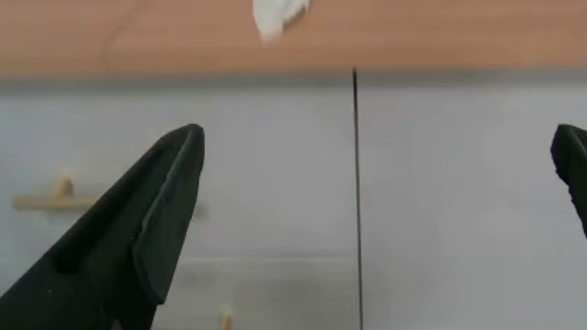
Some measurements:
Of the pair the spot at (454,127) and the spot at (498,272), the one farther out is the spot at (498,272).
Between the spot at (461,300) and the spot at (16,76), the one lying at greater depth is the spot at (461,300).
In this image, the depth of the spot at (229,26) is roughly 32.1cm.
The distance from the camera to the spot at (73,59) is 31.3cm.
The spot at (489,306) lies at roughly 55.0cm from the camera.
